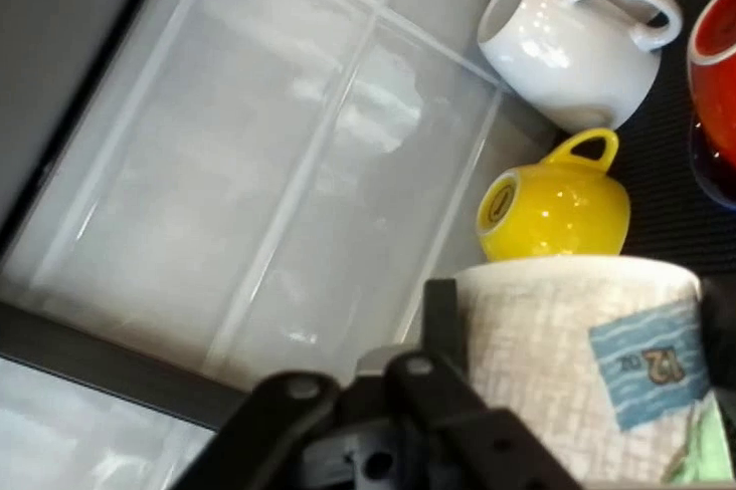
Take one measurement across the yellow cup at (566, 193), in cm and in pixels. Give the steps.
True span ≈ 8.2 cm
Endpoints: (484, 198), (624, 190)
Span in pixels = √((624 − 484)² + (198 − 190)²) = 140 px
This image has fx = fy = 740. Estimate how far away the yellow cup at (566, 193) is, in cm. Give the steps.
Depth = focal length × true span / span in pixels = 740 × 8.2 / 140 = 43.3 cm
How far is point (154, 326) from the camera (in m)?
0.42
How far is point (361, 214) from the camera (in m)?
0.48
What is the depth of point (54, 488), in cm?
40.3
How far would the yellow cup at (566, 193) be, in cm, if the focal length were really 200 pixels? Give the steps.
Depth = focal length × true span / span in pixels = 200 × 8.2 / 140 = 11.7 cm
